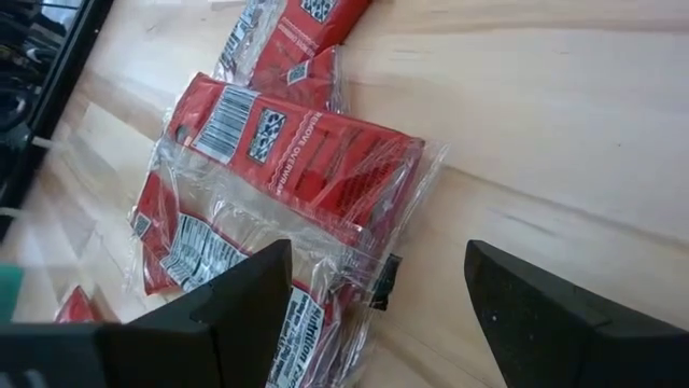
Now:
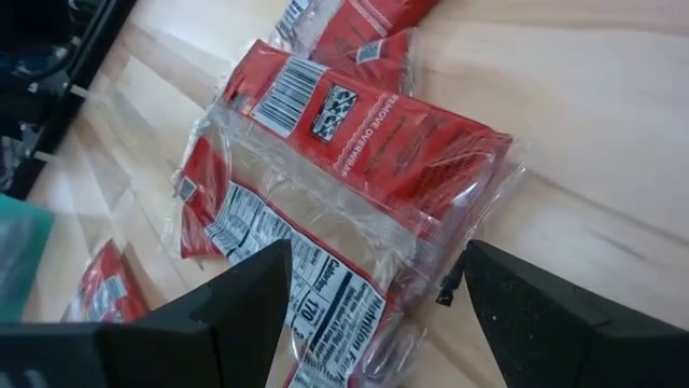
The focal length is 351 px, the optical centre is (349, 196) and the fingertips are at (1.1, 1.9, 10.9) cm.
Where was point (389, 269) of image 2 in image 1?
[324, 279]
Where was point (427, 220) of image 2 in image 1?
[353, 228]
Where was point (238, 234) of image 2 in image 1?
[191, 263]
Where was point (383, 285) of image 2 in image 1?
[320, 295]
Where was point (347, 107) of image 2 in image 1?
[277, 128]
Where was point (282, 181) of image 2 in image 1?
[225, 206]
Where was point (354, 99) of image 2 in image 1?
[283, 120]
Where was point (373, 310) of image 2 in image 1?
[314, 321]
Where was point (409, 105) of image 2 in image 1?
[331, 120]
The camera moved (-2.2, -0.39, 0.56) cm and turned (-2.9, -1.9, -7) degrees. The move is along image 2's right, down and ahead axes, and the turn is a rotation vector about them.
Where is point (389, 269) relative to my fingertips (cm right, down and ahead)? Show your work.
Same point in image 1: (324, 279)
Lens distortion: small
Corrected for the turn = (324, 279) rotated by (2.9, 1.9, 7) degrees = (327, 257)
Parallax in x = 327 - 389 = -62 px
Pixels from centre = 327 - 349 = -22 px
Depth = (focal length · move right - pixels from centre · move ahead) / parallax = (351 · (-2.2) - (-22) · 0.56) / (-62) = (-772.2 - (-12.32)) / (-62) = -759.88 / (-62) = 12.3 cm
Right of the camera = (x - centre x) · depth / focal length = (389 - 349) · 12.3 / 351 = 1.4 cm
Down from the camera = (y - centre y) · depth / focal length = (269 - 196) · 12.3 / 351 = 2.6 cm
From the fingertips = (right, down, depth) - fingertips = (1.4, 2.6, 12.3) - (1.1, 1.9, 10.9) = (0.3, 0.7, 1.4) cm
Between the fingers? maybe
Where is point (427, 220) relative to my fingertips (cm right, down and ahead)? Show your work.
Same point in image 1: (353, 228)
Lens distortion: small
Corrected for the turn = (353, 228) rotated by (2.9, 1.9, 7) degrees = (362, 211)
Parallax in x = 362 - 427 = -65 px
Pixels from centre = 362 - 349 = 13 px
Depth = (focal length · move right - pixels from centre · move ahead) / parallax = (351 · (-2.2) - 13 · 0.56) / (-65) = (-772.2 - 7.28) / (-65) = -779.48 / (-65) = 12.0 cm
Right of the camera = (x - centre x) · depth / focal length = (427 - 349) · 12.0 / 351 = 2.7 cm
Down from the camera = (y - centre y) · depth / focal length = (220 - 196) · 12.0 / 351 = 0.8 cm
From the fingertips = (right, down, depth) - fingertips = (2.7, 0.8, 12.0) - (1.1, 1.9, 10.9) = (1.6, -1.1, 1.1) cm
Between the fingers? maybe
